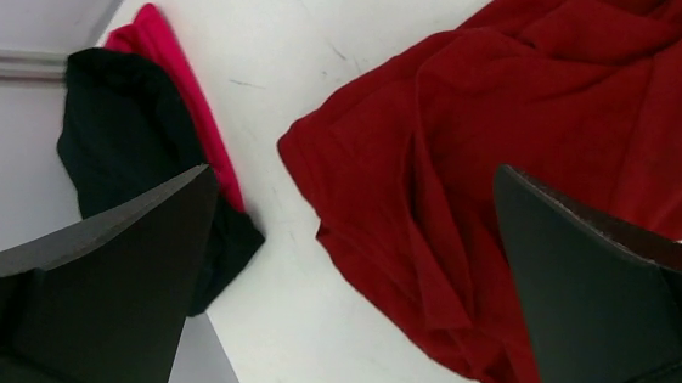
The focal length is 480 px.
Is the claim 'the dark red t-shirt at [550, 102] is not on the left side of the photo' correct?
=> Yes
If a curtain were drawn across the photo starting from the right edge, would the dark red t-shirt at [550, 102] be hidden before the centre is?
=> Yes
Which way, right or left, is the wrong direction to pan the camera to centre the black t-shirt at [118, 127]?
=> Right
